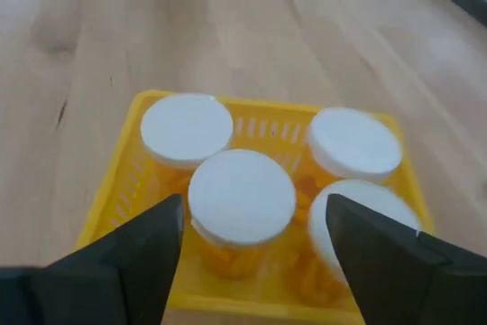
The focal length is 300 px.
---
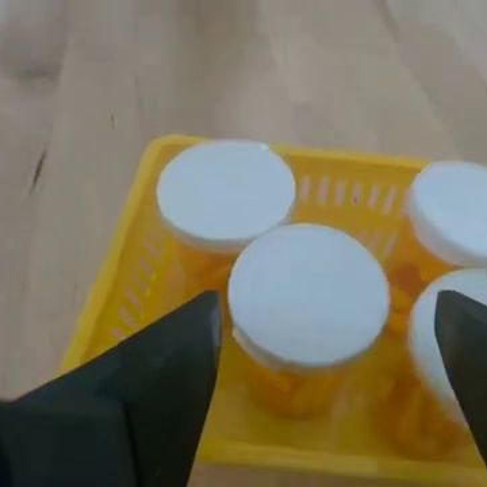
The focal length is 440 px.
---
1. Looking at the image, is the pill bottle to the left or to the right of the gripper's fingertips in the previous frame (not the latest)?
right
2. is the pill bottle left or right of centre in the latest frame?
right
